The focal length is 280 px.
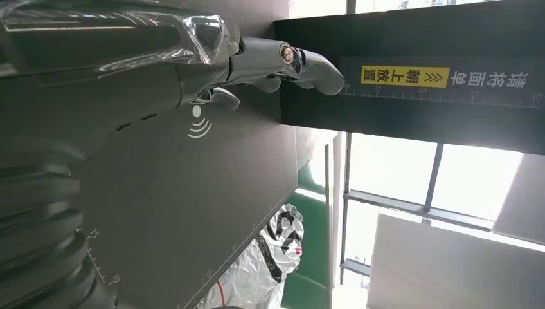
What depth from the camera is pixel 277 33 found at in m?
0.371
